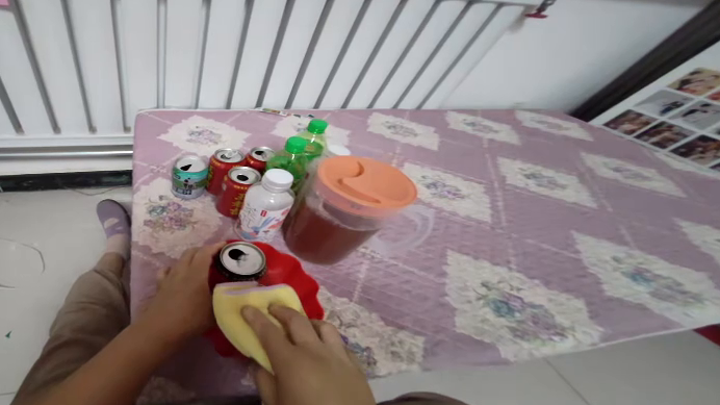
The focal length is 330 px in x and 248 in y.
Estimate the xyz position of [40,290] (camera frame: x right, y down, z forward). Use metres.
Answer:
(-0.873, 0.369, 0.737)

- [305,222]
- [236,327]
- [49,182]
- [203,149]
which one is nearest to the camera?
[236,327]

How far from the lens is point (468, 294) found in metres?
0.64

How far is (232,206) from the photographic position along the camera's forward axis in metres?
0.52

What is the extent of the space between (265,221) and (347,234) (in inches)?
4.45

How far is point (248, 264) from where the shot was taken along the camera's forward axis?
0.39 metres

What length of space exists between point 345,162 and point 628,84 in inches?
64.55

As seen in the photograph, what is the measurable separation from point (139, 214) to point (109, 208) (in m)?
0.50

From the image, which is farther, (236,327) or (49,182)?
(49,182)

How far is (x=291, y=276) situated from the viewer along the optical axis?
0.50m

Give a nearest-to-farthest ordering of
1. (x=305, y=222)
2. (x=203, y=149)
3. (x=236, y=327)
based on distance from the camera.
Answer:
(x=236, y=327) < (x=305, y=222) < (x=203, y=149)

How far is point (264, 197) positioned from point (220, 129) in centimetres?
43.6

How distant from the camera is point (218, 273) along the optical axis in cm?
36.3

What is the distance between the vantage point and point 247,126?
0.83 meters

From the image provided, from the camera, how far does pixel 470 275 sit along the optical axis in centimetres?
67.5

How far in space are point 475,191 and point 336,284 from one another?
1.606 feet

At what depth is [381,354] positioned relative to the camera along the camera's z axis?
498 millimetres

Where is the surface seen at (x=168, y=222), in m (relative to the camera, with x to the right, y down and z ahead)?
(-0.305, 0.055, 0.498)

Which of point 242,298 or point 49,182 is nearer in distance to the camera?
point 242,298

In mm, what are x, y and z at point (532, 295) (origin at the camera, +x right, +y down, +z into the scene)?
(234, 178, 699)

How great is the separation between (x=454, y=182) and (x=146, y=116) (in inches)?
30.55

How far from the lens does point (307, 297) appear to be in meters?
0.47
